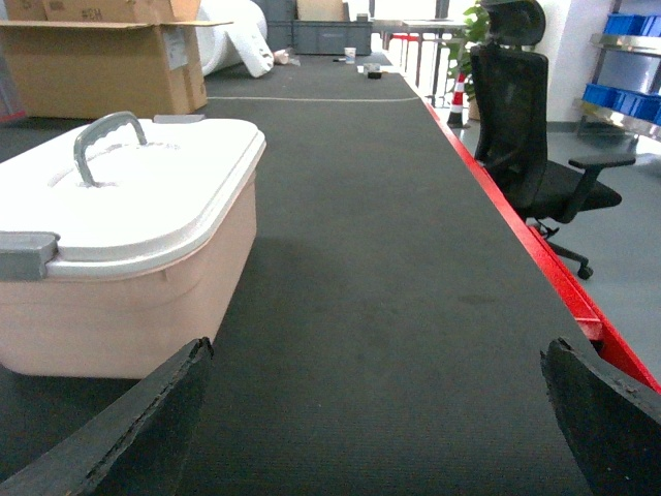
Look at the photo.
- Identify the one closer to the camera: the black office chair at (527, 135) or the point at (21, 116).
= point at (21, 116)
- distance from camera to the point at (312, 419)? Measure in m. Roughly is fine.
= 0.35
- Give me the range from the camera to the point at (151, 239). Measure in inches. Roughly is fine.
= 11
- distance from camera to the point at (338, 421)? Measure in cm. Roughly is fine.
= 35
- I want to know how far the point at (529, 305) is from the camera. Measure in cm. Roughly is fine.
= 47
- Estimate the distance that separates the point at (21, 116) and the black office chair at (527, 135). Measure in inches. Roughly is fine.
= 66
